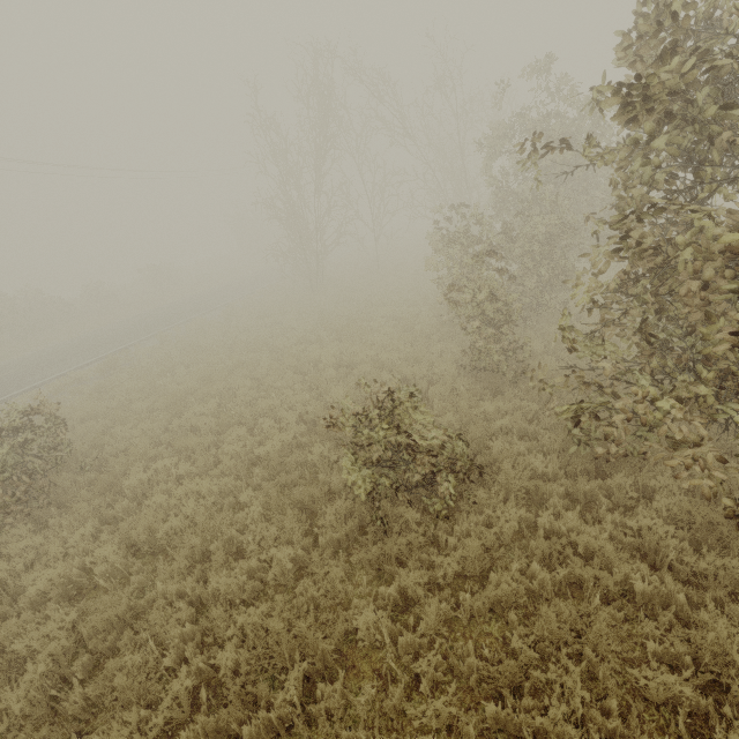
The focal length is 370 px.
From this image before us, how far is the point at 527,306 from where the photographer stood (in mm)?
12305

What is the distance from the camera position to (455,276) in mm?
11406

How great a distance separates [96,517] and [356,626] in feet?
18.7

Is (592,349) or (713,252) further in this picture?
(592,349)

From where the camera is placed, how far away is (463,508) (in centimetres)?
571

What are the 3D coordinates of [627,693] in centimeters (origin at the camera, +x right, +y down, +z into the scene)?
(260, 326, 372)

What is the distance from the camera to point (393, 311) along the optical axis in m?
16.4

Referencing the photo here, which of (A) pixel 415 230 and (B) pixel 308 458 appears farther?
(A) pixel 415 230

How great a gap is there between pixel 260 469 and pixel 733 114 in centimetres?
838

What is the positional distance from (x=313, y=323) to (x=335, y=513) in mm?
12657

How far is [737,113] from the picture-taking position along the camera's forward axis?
3520mm

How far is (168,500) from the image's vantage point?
712cm

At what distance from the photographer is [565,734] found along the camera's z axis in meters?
3.32

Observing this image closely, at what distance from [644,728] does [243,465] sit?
7.10 m

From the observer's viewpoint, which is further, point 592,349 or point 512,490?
point 512,490

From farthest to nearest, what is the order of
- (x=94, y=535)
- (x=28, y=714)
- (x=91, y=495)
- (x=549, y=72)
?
1. (x=549, y=72)
2. (x=91, y=495)
3. (x=94, y=535)
4. (x=28, y=714)

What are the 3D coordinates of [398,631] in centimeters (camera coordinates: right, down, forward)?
(36, 318, 449)

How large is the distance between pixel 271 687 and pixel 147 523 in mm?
3535

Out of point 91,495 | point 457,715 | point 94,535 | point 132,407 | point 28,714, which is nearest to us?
point 457,715

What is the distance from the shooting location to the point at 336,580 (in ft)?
16.6

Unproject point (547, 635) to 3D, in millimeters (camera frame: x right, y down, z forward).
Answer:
(2027, 3025, 4199)

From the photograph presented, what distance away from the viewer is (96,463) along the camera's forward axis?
29.6ft

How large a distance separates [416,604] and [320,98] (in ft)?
74.2
